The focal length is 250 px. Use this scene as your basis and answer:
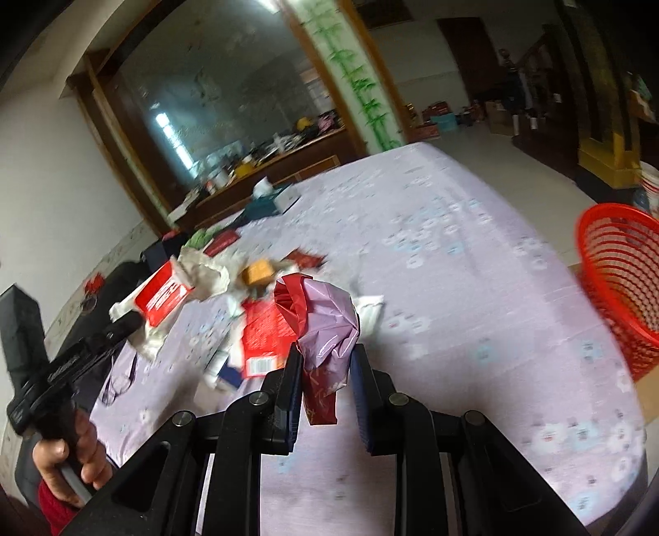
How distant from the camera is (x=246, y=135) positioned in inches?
46.21

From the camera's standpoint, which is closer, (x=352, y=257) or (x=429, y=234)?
(x=429, y=234)

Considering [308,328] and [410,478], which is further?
[308,328]

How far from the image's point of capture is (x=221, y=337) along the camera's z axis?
1.145ft

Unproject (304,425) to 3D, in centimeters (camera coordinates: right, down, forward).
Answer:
(-1.7, 12.0, 19.2)

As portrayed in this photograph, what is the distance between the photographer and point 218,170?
4.092 ft

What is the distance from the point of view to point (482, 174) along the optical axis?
183.3cm

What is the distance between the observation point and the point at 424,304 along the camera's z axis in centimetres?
23.3

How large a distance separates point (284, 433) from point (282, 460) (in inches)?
5.70

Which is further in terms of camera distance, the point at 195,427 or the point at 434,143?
the point at 434,143

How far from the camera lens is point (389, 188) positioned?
1.576 feet

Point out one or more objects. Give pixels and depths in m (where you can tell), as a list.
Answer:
- orange box (258, 274): 0.338 m
- red basket (618, 285)
- red carton (264, 334): 0.221 m

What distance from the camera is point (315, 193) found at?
659mm

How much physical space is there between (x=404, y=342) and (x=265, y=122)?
134.1 centimetres

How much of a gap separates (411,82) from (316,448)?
15.917 feet

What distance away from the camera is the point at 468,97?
300.2 centimetres

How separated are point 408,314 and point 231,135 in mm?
1421

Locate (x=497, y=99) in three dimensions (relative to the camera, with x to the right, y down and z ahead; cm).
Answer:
(221.6, -237.4, 200.7)
